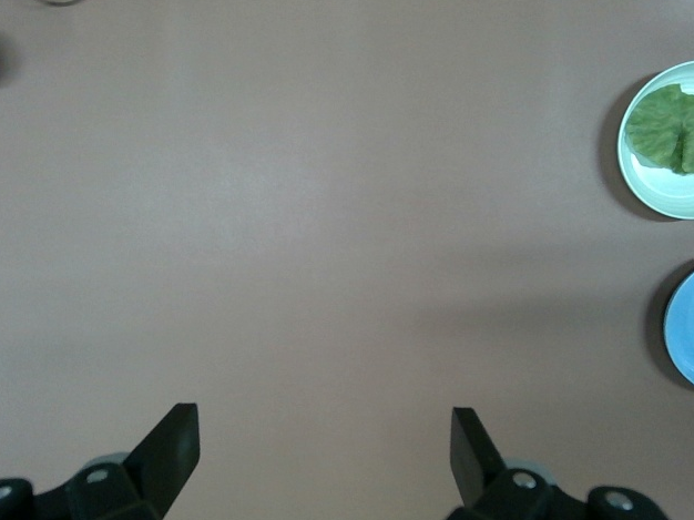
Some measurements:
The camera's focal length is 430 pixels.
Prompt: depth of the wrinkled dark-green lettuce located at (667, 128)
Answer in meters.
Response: 0.544

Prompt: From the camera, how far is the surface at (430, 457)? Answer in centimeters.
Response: 62.2

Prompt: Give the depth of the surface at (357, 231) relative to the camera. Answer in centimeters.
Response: 60.1

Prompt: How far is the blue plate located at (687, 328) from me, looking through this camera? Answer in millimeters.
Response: 572

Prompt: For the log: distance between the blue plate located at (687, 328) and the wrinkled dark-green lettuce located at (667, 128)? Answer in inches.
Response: 10.6

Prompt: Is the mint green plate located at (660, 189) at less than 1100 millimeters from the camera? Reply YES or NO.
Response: YES

